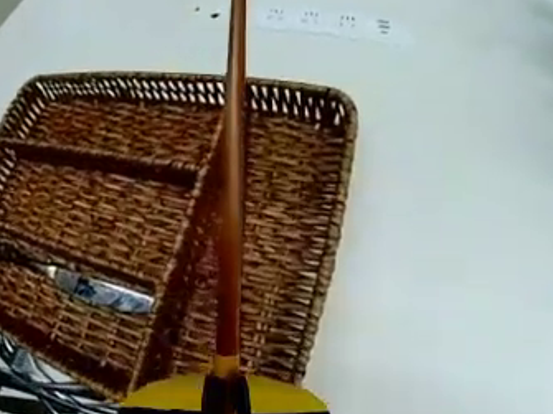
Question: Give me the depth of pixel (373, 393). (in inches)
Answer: 8.5

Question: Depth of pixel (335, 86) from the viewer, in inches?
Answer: 13.1

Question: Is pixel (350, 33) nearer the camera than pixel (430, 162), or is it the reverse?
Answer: pixel (430, 162)

